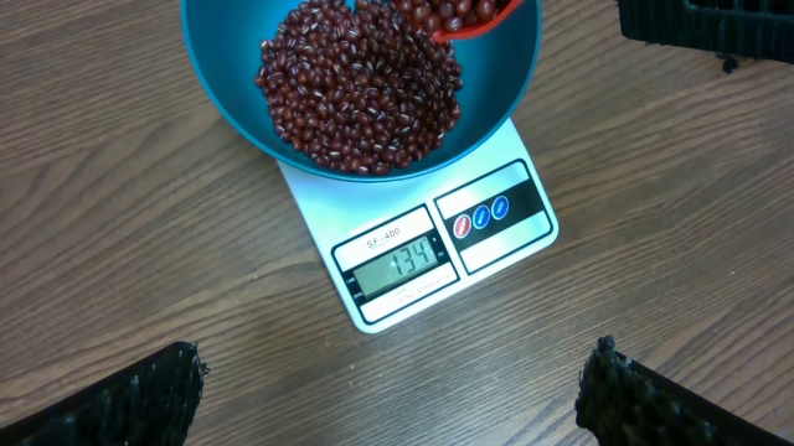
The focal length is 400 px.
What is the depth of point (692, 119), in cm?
30.8
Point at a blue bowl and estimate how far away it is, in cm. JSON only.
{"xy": [227, 25], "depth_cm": 21.0}
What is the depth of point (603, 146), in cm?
29.9
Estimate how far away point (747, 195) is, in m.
0.30
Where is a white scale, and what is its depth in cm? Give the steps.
Location: (414, 236)
Edges: (320, 251), (527, 155)
Span in the image = √((527 - 320)² + (251 - 155)²) = 228 px
Actual span ≈ 15.0 cm
Depth = focal length × actual span / span in the image = 400 × 15.0 / 228 = 26.3 cm
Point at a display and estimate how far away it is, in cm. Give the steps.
Location: (403, 262)
Edges: (359, 283), (432, 249)
Span in the image = √((432 - 359)² + (283 - 249)²) = 81 px
Actual span ≈ 5.2 cm
Depth = focal length × actual span / span in the image = 400 × 5.2 / 81 = 25.7 cm
